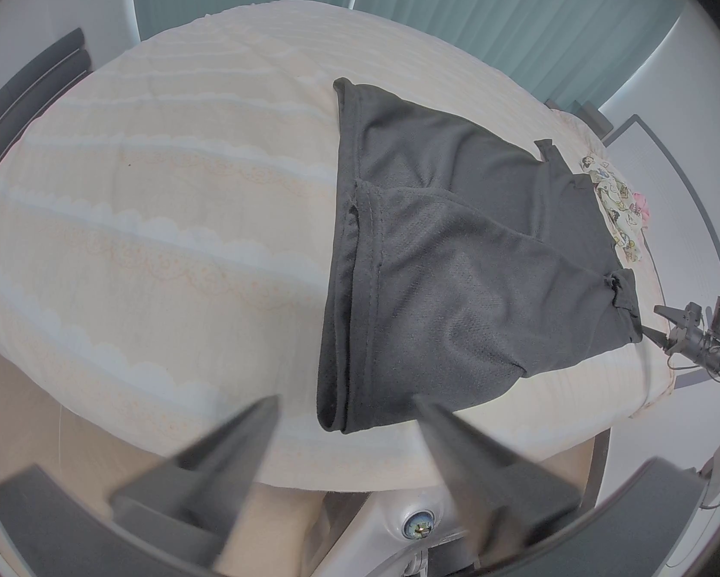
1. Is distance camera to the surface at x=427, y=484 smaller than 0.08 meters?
No
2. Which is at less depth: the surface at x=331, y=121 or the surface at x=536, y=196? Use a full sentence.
Between the surface at x=331, y=121 and the surface at x=536, y=196, the lens is nearest to the surface at x=331, y=121.
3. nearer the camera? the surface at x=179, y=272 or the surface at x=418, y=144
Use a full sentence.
The surface at x=179, y=272 and the surface at x=418, y=144 differ in depth, and the closer of them is the surface at x=179, y=272.
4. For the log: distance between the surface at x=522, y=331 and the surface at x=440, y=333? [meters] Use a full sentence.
The surface at x=522, y=331 and the surface at x=440, y=333 are 0.080 meters apart.
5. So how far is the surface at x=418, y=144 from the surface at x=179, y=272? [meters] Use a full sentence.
The Euclidean distance from the surface at x=418, y=144 to the surface at x=179, y=272 measures 0.208 meters.
